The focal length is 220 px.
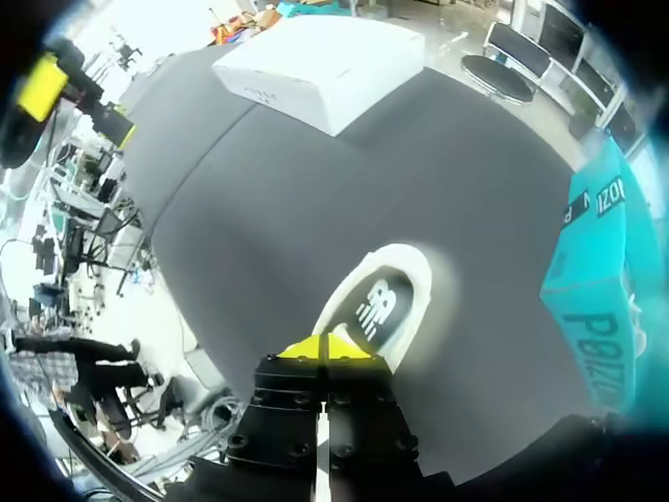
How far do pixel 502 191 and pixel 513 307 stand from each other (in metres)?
0.165

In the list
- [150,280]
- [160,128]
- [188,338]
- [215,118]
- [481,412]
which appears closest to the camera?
[481,412]

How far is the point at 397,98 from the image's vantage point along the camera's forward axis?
0.307m

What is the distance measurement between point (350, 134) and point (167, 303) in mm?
1601

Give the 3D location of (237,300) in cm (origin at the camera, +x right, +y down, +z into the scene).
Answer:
(-12.7, 6.6, 29.0)

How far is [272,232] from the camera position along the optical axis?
299 millimetres

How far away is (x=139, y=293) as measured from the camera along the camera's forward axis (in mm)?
1355

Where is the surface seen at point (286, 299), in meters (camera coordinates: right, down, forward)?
(-0.052, 0.058, 0.274)

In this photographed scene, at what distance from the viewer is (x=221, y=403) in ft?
2.603

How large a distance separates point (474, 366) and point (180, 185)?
59.7cm

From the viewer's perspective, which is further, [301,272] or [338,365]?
[301,272]

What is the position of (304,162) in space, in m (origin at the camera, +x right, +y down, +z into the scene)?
(-0.035, -0.137, 0.313)

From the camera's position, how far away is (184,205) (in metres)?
0.359

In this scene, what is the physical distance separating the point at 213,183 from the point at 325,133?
0.217 m

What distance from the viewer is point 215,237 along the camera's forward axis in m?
0.322

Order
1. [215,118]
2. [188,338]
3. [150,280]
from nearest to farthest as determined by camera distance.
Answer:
[215,118] → [188,338] → [150,280]

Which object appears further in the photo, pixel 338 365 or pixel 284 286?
pixel 284 286

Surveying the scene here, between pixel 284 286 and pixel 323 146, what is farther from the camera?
pixel 323 146

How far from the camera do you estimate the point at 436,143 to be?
0.902 ft

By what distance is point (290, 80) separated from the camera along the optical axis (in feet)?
0.786

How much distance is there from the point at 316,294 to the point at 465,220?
21.6 cm

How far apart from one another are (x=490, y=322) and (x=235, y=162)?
0.465m

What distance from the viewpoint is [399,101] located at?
305mm
